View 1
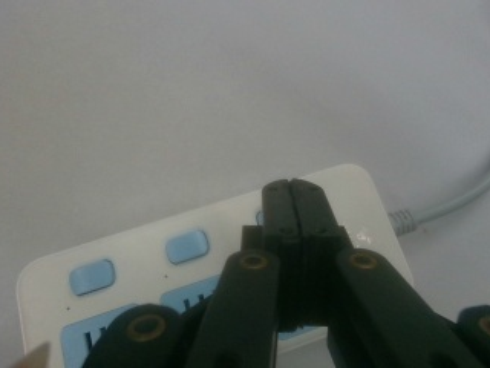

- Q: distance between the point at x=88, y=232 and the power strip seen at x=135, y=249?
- approx. 1.9 inches
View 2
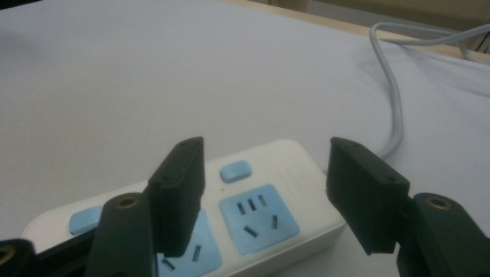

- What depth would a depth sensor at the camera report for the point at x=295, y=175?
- approx. 6.1 inches
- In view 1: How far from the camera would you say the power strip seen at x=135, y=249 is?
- approx. 5.9 inches
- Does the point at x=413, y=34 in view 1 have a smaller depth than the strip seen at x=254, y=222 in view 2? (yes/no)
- no
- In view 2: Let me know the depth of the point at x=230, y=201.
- approx. 5.6 inches
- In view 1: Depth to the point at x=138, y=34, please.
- approx. 8.3 inches
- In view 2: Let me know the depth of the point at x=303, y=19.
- approx. 16.7 inches
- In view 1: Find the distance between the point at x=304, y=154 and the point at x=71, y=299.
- approx. 5.3 inches
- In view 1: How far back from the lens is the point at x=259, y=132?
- approx. 7.7 inches
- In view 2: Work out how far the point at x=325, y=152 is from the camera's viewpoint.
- approx. 8.1 inches
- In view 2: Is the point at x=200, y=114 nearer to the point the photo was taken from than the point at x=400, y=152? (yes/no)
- no
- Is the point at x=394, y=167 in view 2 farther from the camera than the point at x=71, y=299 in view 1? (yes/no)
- yes
